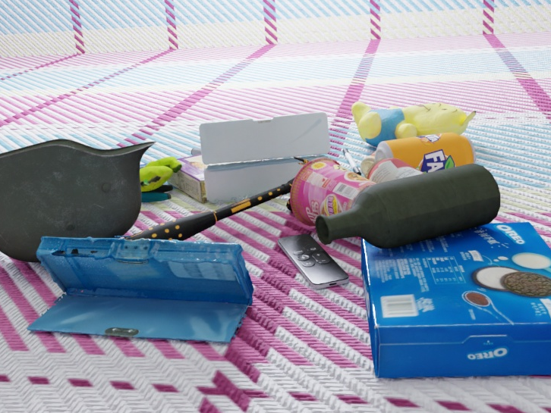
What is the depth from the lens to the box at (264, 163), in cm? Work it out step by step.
Edges: (201, 159), (329, 146)
Real span across the line of sight: about 19.7 cm
Apparent span = sqrt((329 - 201)^2 + (159 - 146)^2) = 129 px
Focal length: about 700 px
Distance = focal length * real span / apparent span = 700 * 19.7 / 129 = 106.9 cm
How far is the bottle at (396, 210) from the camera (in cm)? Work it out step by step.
Edges: (315, 231), (498, 188)
Real span across the line of sight: about 20.3 cm
Apparent span = sqrt((498 - 315)^2 + (231 - 188)^2) = 188 px
Distance = focal length * real span / apparent span = 700 * 20.3 / 188 = 75.6 cm
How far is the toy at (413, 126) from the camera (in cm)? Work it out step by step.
Edges: (352, 113), (474, 115)
Real span across the line of sight: about 23.2 cm
Apparent span = sqrt((474 - 352)^2 + (115 - 113)^2) = 122 px
Distance = focal length * real span / apparent span = 700 * 23.2 / 122 = 133.1 cm
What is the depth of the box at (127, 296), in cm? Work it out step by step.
Edges: (49, 275), (253, 286)
Real span across the line of sight: about 21.6 cm
Apparent span = sqrt((253 - 49)^2 + (286 - 275)^2) = 204 px
Distance = focal length * real span / apparent span = 700 * 21.6 / 204 = 74.1 cm
